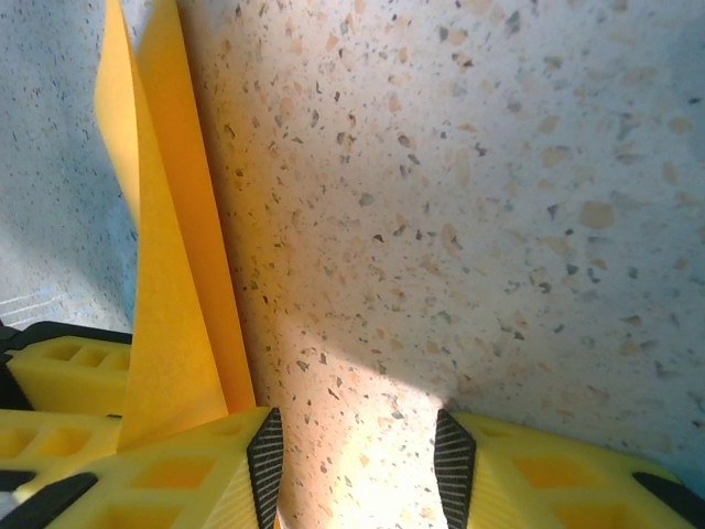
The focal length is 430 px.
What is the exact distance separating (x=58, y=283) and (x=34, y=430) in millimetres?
189

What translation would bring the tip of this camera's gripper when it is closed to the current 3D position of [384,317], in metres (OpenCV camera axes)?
(0.005, -0.024, 0.001)

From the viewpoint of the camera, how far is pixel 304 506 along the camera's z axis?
0.144m

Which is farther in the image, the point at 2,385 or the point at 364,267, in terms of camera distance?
the point at 2,385

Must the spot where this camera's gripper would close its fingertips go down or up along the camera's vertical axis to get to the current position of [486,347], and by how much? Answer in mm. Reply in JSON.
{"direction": "up", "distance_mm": 20}

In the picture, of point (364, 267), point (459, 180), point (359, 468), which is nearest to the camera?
point (459, 180)

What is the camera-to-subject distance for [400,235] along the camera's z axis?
85 mm

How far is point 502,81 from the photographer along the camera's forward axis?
2.52 inches

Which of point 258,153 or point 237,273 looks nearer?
point 258,153

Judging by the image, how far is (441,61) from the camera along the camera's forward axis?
0.228 feet

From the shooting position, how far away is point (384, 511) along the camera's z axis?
115mm

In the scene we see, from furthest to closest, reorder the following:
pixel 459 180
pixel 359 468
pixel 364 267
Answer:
pixel 359 468 → pixel 364 267 → pixel 459 180

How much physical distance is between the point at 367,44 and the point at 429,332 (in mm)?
56

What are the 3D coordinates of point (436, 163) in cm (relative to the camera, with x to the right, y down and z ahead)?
(1.4, -1.8, 7.5)

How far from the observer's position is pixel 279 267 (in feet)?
0.373

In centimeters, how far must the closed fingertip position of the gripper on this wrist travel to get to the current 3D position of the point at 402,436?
1.4

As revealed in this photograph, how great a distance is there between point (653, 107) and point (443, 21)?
0.108ft

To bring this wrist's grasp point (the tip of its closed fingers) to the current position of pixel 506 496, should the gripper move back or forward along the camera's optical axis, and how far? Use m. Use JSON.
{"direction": "back", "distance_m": 0.036}

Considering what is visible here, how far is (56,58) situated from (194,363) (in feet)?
0.484

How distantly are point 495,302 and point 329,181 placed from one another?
0.139 feet

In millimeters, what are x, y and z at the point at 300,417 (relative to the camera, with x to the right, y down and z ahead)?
(-16, 44, 129)

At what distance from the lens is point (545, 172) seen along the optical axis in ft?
0.210

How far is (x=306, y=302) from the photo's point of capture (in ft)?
0.362

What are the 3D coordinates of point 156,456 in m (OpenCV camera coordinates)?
(-0.032, 0.030, 0.069)

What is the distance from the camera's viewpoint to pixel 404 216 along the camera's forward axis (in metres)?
0.083

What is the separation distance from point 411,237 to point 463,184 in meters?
0.015

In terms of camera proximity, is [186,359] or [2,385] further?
[2,385]
